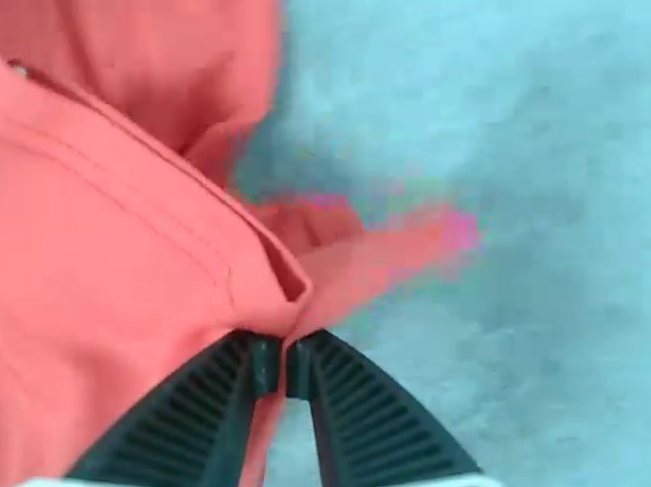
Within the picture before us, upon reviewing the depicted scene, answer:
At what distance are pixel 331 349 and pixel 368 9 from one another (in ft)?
0.436

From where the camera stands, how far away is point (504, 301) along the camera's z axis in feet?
0.750

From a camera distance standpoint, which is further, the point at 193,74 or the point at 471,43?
the point at 471,43

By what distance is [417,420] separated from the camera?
0.094m

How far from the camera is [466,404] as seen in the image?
0.238m

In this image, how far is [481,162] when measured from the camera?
0.695ft

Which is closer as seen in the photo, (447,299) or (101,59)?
(101,59)

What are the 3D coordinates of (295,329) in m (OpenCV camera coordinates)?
(-0.008, 0.023, 0.136)

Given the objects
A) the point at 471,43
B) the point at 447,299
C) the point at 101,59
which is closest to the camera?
the point at 101,59

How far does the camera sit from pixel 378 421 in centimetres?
9.5

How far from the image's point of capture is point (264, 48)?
0.582 ft

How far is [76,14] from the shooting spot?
0.173m

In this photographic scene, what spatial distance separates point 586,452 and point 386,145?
18.6 cm

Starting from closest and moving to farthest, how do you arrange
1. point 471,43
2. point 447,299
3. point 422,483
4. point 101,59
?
point 422,483
point 101,59
point 471,43
point 447,299

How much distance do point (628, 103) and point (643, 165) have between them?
0.028m

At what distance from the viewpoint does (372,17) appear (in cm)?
19.2

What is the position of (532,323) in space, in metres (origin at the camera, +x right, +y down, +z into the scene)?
(0.094, 0.036, 0.233)

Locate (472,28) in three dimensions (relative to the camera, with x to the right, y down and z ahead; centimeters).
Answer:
(5.7, -8.3, 19.9)

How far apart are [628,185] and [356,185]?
121 millimetres

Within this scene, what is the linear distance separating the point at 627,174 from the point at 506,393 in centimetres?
11.2

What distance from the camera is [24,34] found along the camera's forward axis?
0.170 m

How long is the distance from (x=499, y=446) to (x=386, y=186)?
14.0 centimetres

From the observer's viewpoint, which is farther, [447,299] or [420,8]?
[447,299]
